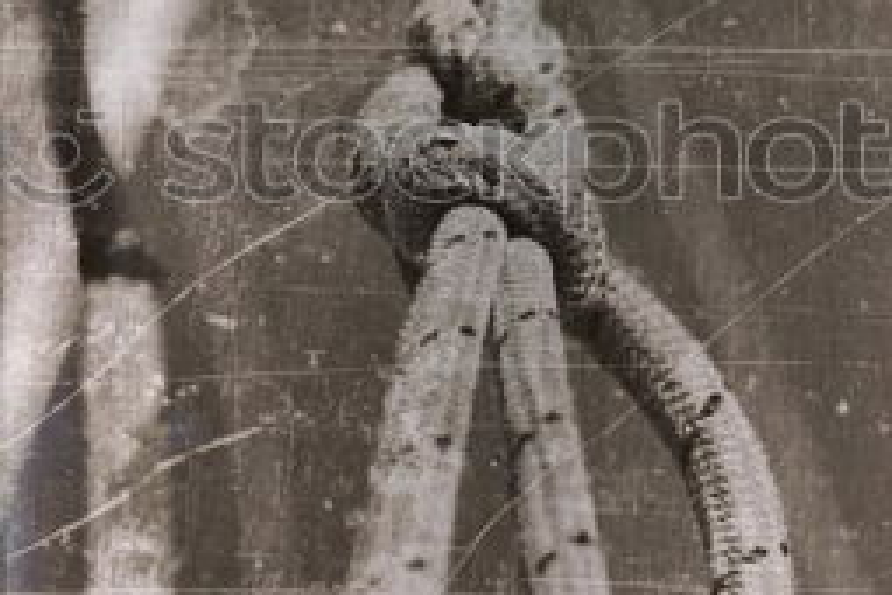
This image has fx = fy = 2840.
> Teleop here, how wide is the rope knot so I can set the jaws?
roughly 38 mm
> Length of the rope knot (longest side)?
roughly 56 mm
